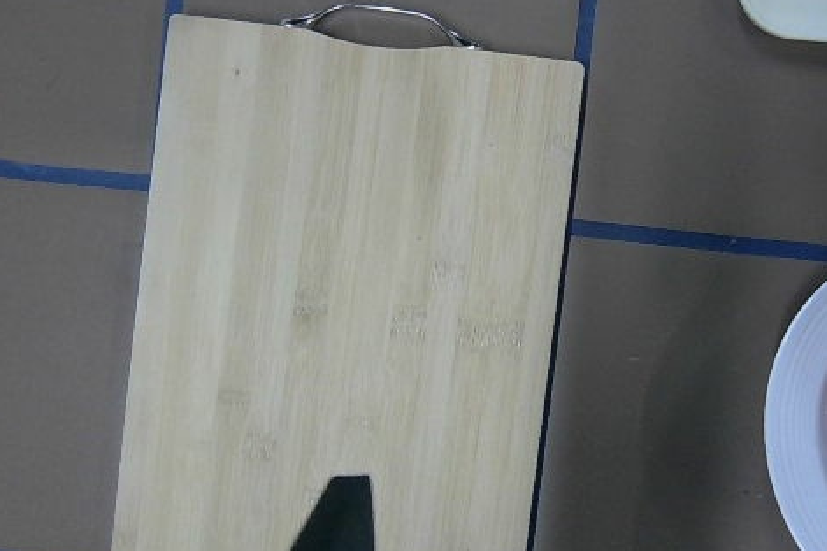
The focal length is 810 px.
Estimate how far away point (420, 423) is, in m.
0.475
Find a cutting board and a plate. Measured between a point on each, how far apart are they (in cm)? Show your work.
Cutting board: pixel (353, 322), depth ≈ 47.3 cm
Plate: pixel (826, 427), depth ≈ 46.4 cm
Gap in the image plane ≈ 27.8 cm
Depth gap = 47.3 - 46.4 = 0.9 cm
Straight-line distance = √(gap in the image plane² + depth gap²) = √(27.8² + 0.9²) = 27.8 cm
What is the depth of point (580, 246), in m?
0.480
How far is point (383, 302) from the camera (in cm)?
47.3
